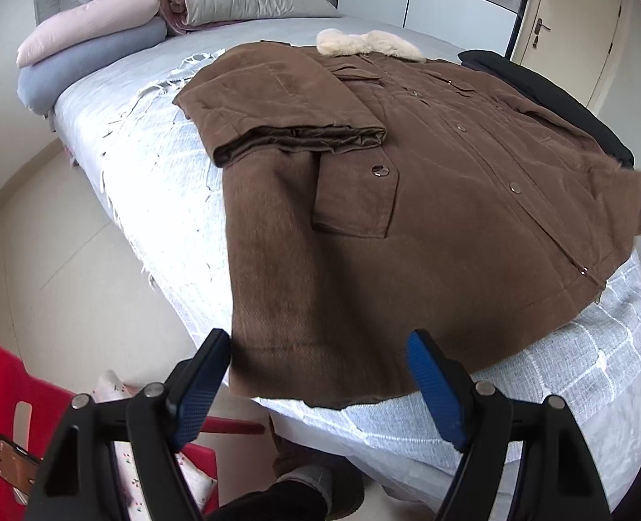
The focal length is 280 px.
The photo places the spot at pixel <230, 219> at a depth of 13.3 cm.
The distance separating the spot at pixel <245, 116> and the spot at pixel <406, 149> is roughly 12.8 cm.
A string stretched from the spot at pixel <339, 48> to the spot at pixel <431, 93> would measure 18.9 cm.
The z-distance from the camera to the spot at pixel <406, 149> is 21.0 cm.
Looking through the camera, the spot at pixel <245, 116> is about 17.2 cm away.
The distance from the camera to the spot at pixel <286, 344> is 10.8 cm.
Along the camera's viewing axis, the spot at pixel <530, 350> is 12.8 cm out.
